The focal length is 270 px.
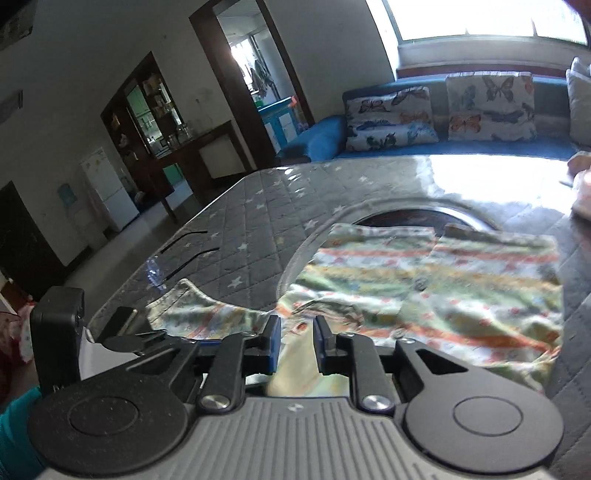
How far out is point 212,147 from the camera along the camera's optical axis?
291.3 centimetres

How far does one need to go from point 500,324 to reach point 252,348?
237 mm

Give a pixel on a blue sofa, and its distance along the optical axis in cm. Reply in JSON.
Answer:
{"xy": [324, 140], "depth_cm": 161.6}

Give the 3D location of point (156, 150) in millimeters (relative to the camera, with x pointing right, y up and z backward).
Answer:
(-2451, 1858, -4153)

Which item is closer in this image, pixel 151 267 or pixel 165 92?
pixel 151 267

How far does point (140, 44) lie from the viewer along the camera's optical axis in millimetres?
2316

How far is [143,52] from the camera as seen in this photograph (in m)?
2.384

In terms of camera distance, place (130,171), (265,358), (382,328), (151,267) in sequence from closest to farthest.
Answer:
(265,358)
(382,328)
(151,267)
(130,171)

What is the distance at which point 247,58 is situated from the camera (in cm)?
341.8

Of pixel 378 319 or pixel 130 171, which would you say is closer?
pixel 378 319

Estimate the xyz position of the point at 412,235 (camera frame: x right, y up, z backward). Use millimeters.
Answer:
(163, 29, -358)

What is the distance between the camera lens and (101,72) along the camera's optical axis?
9.177 ft

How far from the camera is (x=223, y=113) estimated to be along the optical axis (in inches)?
101.18

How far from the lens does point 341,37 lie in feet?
5.094

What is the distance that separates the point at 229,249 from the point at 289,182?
0.873ft

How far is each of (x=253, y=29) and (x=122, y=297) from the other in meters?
4.512

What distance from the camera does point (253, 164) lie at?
290.2 centimetres

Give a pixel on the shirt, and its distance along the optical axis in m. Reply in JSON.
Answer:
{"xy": [461, 280], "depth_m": 0.271}

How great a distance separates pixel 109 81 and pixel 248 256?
461.1 centimetres
